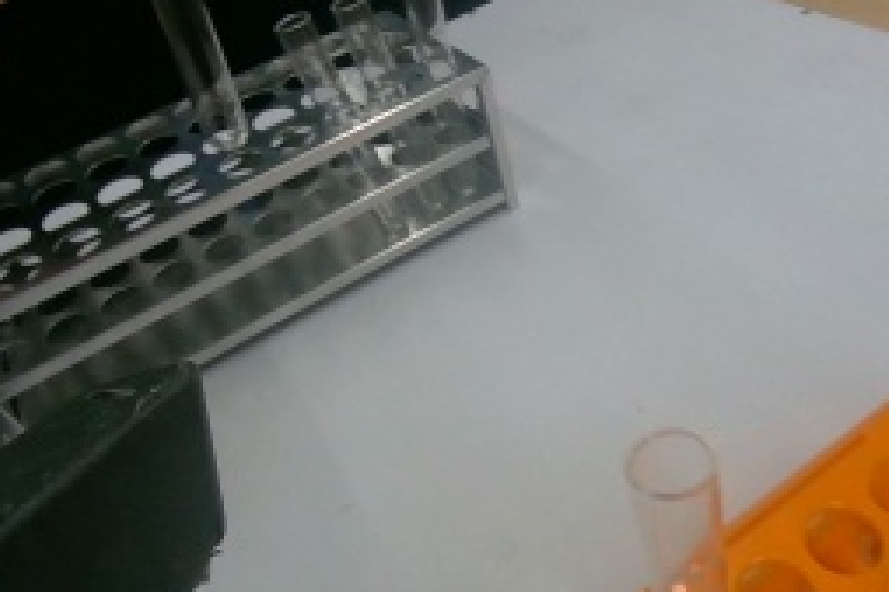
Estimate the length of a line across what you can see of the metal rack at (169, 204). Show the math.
Physical size ≈ 11.3 cm
Edges: (158, 115), (254, 333)
Size in the image = √((254 − 158)² + (333 − 115)²) = 238 px
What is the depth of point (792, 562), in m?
0.180
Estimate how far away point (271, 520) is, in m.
0.277
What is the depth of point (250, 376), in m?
0.330
